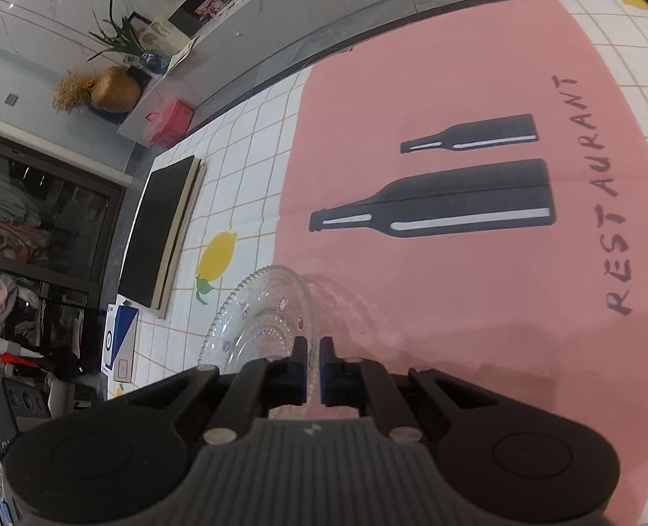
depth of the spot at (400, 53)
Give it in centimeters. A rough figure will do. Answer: about 24 centimetres
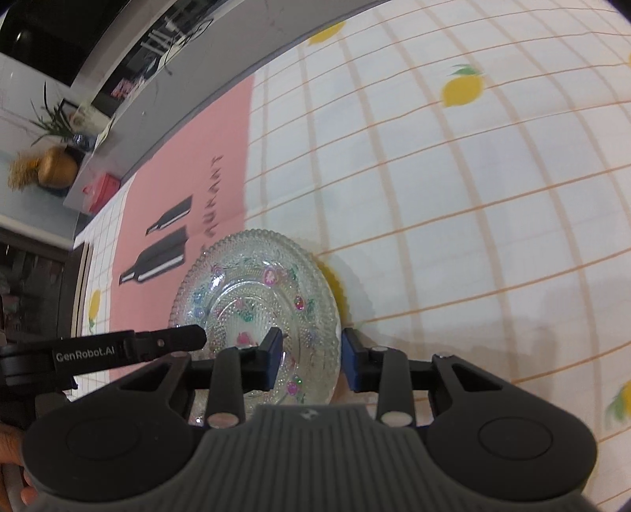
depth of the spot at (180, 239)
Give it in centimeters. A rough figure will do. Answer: about 29 centimetres
